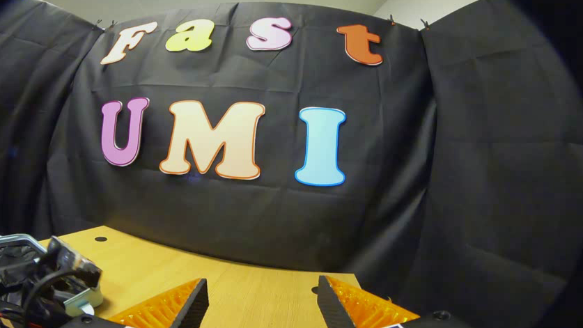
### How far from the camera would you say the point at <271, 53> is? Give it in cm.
82.2 cm

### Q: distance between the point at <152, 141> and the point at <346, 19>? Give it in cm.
108.9 cm

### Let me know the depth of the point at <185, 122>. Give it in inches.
29.3 in

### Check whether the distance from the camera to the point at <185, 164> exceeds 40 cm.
Yes

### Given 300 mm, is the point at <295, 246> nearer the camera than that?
No

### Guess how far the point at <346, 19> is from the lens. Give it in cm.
87.0 cm

